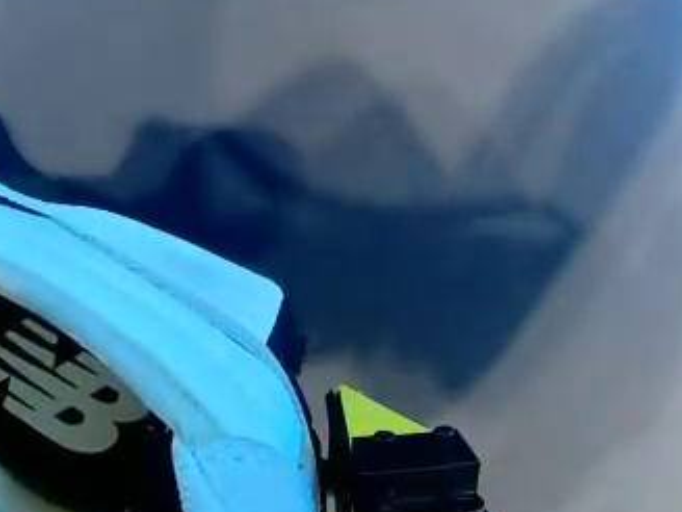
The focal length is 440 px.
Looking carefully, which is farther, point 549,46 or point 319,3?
point 549,46

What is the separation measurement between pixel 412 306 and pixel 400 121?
3.67 inches

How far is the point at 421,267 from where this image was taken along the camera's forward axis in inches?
8.68

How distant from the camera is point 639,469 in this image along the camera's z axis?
29.4 centimetres

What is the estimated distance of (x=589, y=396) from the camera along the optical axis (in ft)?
0.860

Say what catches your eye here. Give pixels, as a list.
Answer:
- insole (28, 386)

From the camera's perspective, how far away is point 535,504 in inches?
10.29

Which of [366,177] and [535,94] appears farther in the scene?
[535,94]

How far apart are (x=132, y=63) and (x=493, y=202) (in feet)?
0.654

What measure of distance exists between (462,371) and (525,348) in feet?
0.143

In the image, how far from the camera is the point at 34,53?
0.164 metres

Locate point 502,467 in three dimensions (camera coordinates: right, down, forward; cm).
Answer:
(10.5, 13.7, 24.8)

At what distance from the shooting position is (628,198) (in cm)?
25.6

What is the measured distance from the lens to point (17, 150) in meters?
0.168

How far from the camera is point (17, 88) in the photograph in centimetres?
16.4

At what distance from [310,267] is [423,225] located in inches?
2.37

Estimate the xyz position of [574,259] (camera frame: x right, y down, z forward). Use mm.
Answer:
(145, 4, 246)
